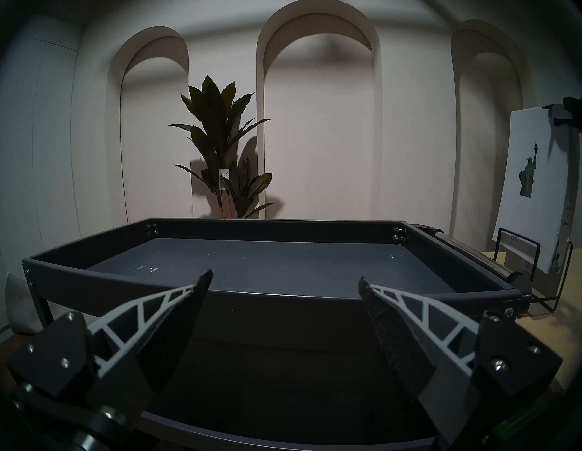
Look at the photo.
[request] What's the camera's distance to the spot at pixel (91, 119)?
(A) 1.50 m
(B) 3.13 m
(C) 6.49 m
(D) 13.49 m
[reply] A
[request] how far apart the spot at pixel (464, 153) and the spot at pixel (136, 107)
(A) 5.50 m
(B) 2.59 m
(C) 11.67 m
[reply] B
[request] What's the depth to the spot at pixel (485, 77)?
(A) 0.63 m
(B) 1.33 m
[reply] B
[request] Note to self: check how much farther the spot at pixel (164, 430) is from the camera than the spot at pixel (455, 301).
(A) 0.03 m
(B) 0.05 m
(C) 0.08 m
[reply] C
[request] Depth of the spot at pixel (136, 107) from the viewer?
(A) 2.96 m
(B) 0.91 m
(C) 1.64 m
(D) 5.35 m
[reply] C
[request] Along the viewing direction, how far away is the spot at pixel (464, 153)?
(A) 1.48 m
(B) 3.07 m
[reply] A
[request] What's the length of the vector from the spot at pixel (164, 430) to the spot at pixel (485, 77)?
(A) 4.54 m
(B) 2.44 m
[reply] B
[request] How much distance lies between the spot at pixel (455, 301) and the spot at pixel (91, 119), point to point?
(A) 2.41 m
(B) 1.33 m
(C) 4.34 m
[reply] A
